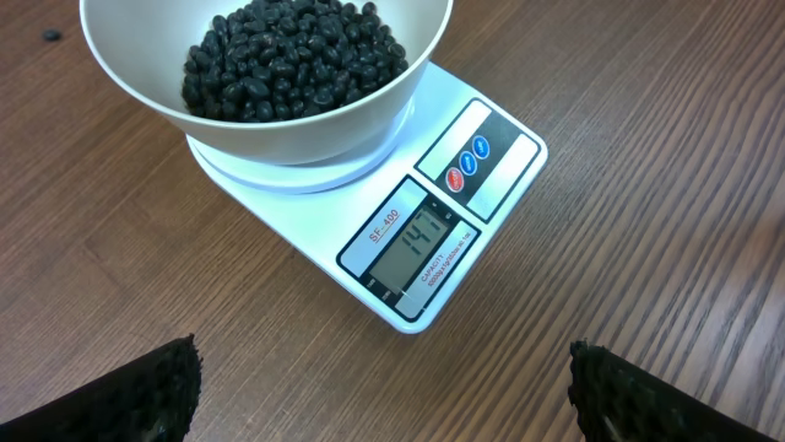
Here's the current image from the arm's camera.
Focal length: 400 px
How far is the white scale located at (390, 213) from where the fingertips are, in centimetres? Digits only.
14.0

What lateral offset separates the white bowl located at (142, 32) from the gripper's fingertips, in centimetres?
left by 13.0

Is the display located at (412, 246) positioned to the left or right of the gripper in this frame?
right

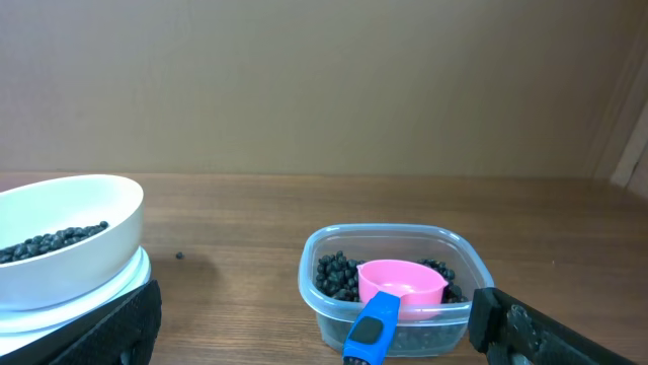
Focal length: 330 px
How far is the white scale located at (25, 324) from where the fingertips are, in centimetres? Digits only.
31.6

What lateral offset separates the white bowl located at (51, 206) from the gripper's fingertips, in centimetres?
left by 31.0

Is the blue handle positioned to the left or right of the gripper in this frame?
right

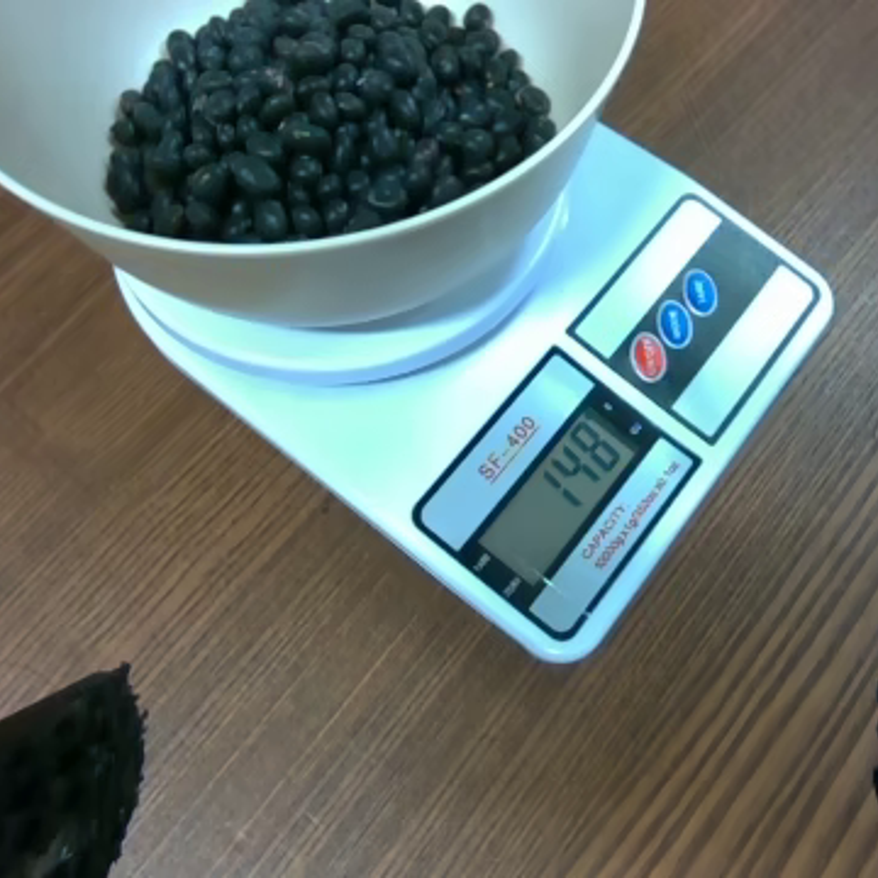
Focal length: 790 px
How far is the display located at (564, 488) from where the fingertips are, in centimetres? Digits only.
13.3

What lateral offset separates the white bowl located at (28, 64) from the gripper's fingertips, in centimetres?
left by 13.0

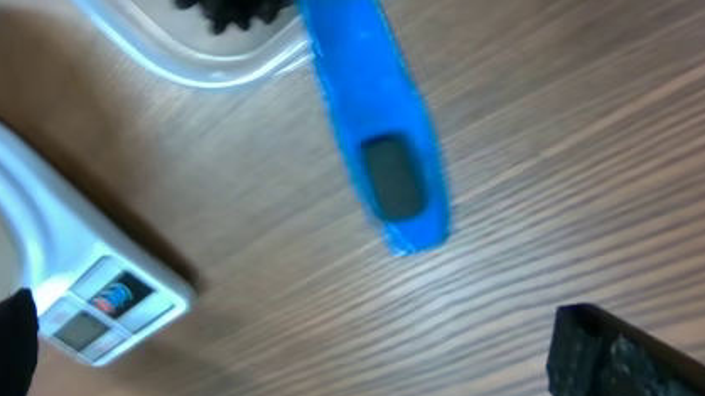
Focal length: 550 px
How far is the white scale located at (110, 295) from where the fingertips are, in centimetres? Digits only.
30.0

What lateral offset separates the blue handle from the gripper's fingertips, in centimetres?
right by 2.0

